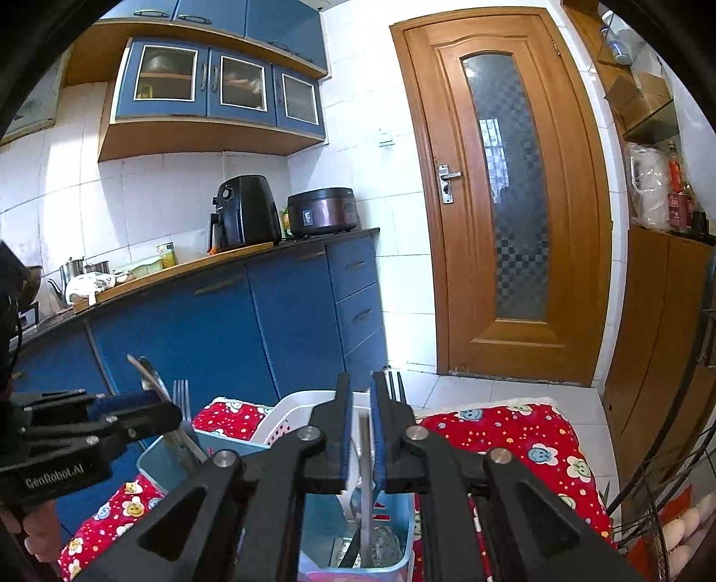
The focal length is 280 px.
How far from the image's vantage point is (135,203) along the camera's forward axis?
752mm

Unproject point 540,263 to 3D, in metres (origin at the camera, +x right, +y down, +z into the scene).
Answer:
(0.789, -0.206, 0.995)

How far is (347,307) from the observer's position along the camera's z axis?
1.174 metres

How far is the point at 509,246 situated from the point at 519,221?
12.3cm

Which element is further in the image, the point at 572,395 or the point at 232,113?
the point at 572,395

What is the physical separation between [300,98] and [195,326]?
3.981 feet

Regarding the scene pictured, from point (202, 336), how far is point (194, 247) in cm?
61.4

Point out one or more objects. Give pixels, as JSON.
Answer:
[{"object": "thin flat handle", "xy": [366, 474]}]

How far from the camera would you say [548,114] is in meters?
0.724

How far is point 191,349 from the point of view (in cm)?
58.3

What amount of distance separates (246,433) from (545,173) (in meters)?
1.310

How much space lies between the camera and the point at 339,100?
3.797 feet

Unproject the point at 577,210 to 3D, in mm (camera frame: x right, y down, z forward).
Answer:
(917, -421, 820)

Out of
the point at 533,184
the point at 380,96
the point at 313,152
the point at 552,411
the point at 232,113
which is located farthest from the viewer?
the point at 313,152

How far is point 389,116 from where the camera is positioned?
1.083 meters

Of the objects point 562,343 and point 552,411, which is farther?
point 562,343

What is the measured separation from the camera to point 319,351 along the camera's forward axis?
1.029 meters

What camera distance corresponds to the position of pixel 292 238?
1.234 meters
